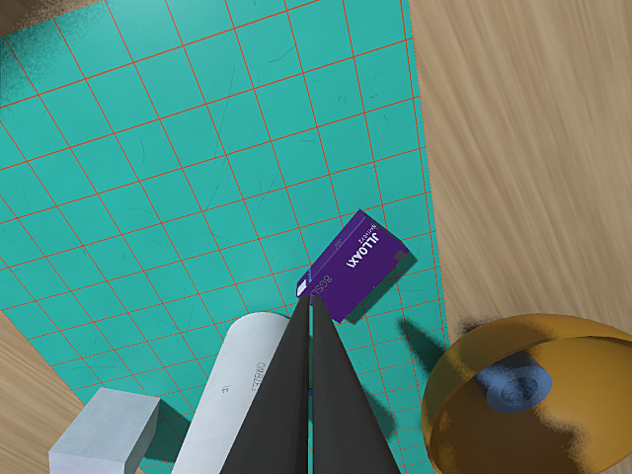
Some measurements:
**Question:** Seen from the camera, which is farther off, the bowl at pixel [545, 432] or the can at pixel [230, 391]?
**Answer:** The bowl

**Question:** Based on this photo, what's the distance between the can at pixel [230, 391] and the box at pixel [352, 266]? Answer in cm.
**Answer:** 10.5 cm

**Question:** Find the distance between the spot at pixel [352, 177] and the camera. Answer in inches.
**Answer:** 7.2 in

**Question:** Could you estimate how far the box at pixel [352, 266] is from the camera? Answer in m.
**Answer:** 0.186 m

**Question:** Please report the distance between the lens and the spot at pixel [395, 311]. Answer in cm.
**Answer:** 22.6 cm

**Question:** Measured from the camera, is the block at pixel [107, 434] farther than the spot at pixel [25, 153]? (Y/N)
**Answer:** Y

